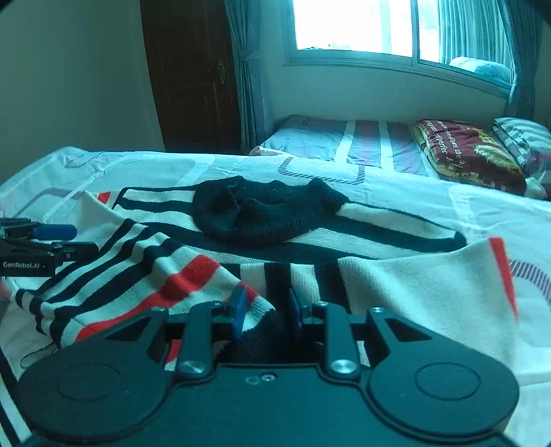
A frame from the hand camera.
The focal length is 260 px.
The distance from the camera to the spot at (342,146) is 116 centimeters.
The spot at (84,69) lies at a distance from the spot at (180,75) of about 80 centimeters.
From where the picture was taken, the spot at (442,124) is about 106 centimeters away.
Judging by eye, the spot at (366,33) is 125 centimeters from the camera.
The camera sees the spot at (132,90) at a depth of 166 centimeters.
The spot at (84,69) is at a depth of 117 centimeters.
Between the spot at (364,289) and the spot at (180,75), the one closer to the camera is the spot at (364,289).
